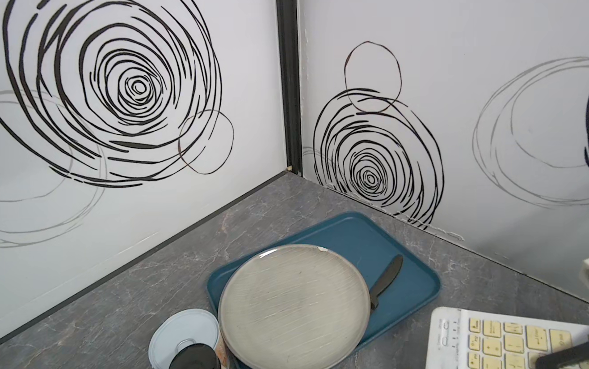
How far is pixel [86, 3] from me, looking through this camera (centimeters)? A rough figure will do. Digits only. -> 42
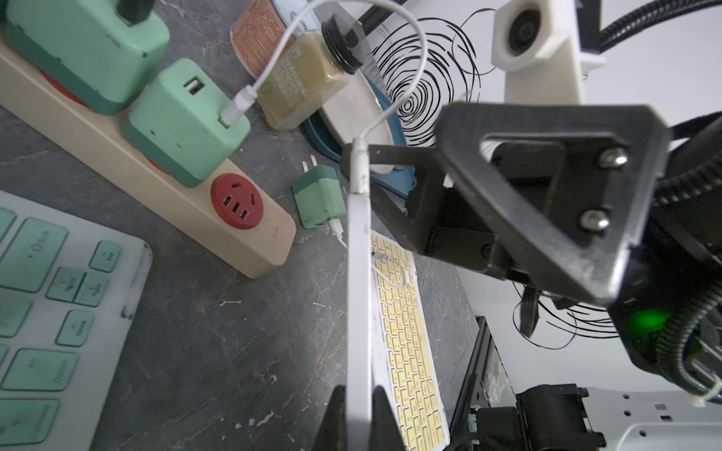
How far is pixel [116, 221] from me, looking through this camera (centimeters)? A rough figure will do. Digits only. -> 15
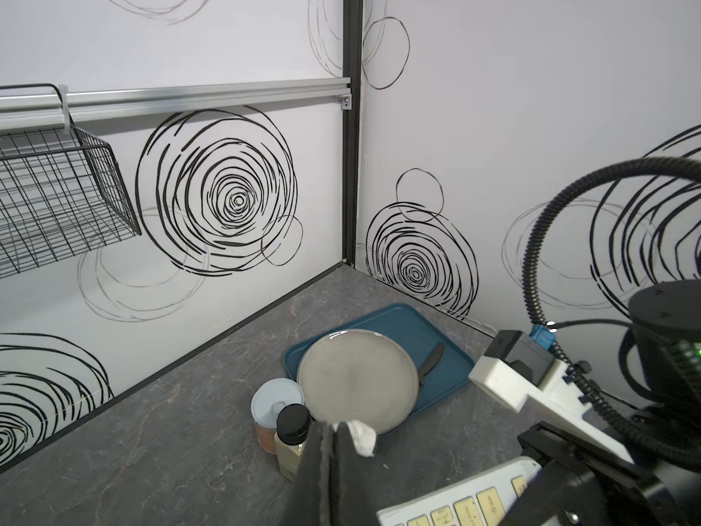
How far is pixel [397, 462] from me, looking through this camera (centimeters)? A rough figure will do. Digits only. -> 41
